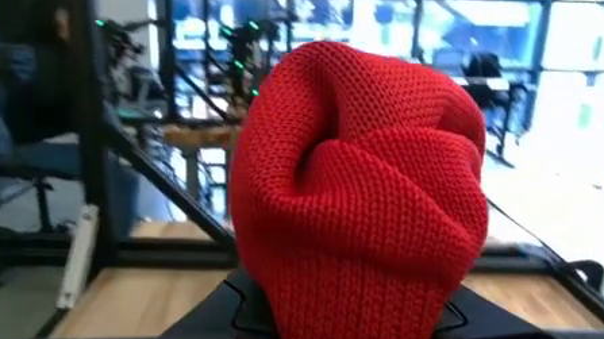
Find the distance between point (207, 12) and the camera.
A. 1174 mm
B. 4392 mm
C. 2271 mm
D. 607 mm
B
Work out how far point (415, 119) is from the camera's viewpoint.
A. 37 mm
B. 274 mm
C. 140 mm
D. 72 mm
D
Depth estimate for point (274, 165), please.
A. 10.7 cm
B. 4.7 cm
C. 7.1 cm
C
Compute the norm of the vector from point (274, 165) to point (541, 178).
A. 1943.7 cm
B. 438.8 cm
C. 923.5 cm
B
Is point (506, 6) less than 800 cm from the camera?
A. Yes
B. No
A
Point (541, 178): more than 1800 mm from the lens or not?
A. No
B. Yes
B
